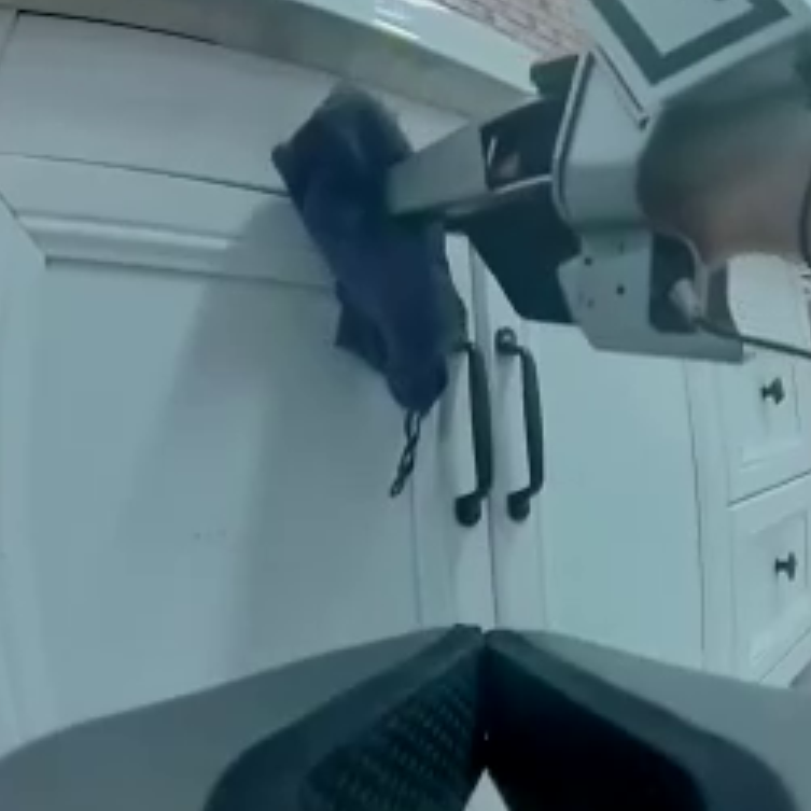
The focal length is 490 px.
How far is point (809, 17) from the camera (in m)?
0.11
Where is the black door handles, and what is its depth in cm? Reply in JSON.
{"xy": [483, 437], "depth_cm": 28.9}
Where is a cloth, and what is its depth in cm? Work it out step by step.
Location: (363, 256)
Edges: (323, 100), (432, 404)
Size in the image = √((432 − 323)² + (404 − 100)²) = 323 px
True size ≈ 15.6 cm
Depth = focal length × true size ÷ size in the image = 490 × 15.6 ÷ 323 = 23.7 cm
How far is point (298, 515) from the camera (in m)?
0.24
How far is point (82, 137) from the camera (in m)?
0.19
